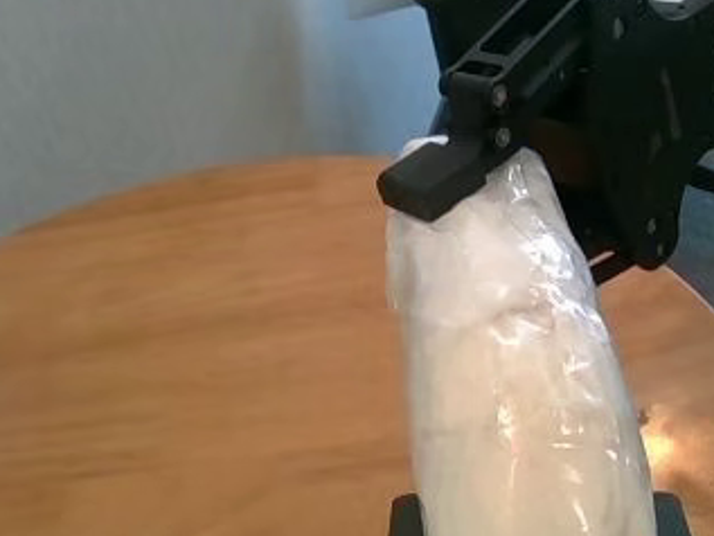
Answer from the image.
Give the depth of the spot at x=501, y=172 relative to the camera.
[1] 107 mm [2] 203 mm
[2] 203 mm
closest to cam between the spot at x=309, y=134 and the spot at x=266, y=323?
[1] the spot at x=266, y=323 [2] the spot at x=309, y=134
[1] the spot at x=266, y=323
What's the distance from my viewpoint to the spot at x=210, y=179?
[1] 1280 mm [2] 880 mm [3] 416 mm [4] 605 mm
[4] 605 mm
Of the spot at x=347, y=467 and the spot at x=66, y=356, which one is farther from the camera?
[1] the spot at x=347, y=467 [2] the spot at x=66, y=356
[2] the spot at x=66, y=356
Depth of the spot at x=336, y=525 from the viewer?
[1] 398 mm [2] 260 mm [3] 609 mm
[1] 398 mm
